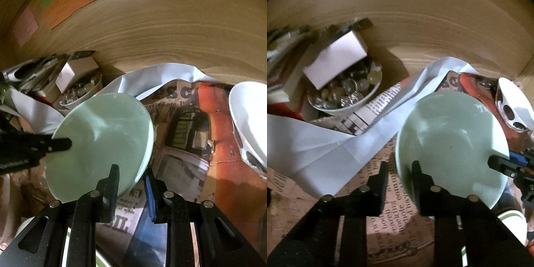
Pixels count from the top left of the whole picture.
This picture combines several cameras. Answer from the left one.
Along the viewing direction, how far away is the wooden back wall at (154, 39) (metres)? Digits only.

0.172

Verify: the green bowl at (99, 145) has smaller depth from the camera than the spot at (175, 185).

No

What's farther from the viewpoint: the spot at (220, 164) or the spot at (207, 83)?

spot at (207, 83)

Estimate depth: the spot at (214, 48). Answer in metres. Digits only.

0.141

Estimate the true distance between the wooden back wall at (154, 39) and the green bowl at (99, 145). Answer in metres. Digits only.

0.190

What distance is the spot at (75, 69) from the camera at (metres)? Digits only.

0.202

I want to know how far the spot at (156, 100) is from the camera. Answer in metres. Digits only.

0.215

